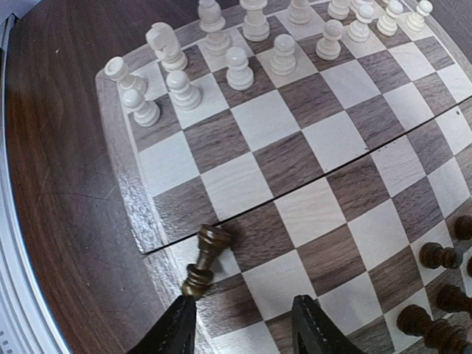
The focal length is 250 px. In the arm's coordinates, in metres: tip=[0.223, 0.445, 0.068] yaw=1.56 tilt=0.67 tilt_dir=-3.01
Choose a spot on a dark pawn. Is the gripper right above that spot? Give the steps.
Dark pawn: at (415, 324)
Where the gripper would land: (249, 293)
Offset right in the image ≈ 0.090 m
Offset up in the image ≈ -0.025 m
Image right, in the arm's axes = (cos(yaw), sin(yaw)) = (cos(1.56), sin(1.56)) = (0.011, 1.000)
Image up, in the arm's axes = (-sin(yaw), cos(yaw)) = (-1.000, 0.011)
Move = offset right · image right + offset up · image up = 0.090 · (0.011, 1.000) + (-0.025) · (-1.000, 0.011) = (0.026, 0.090) m
Goal = tip + move = (0.223, 0.445) + (0.026, 0.090) = (0.249, 0.535) m
Distance to move = √(0.026² + 0.090²) = 0.094 m
Lined up (within 0.02 m)? 0.094 ≥ 0.02, so no
